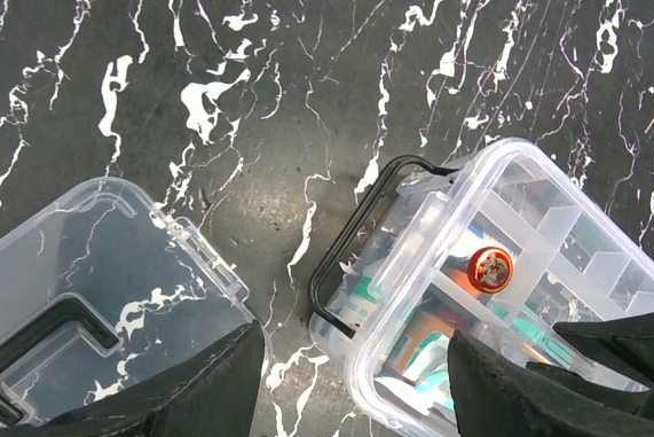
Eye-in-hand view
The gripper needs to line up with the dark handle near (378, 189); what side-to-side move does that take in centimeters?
right 1.5
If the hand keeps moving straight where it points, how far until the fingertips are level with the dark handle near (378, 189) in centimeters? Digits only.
18.4
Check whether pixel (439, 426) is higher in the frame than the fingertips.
no
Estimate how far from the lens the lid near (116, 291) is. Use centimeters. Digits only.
29.2
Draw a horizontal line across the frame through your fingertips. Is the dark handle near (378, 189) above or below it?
above
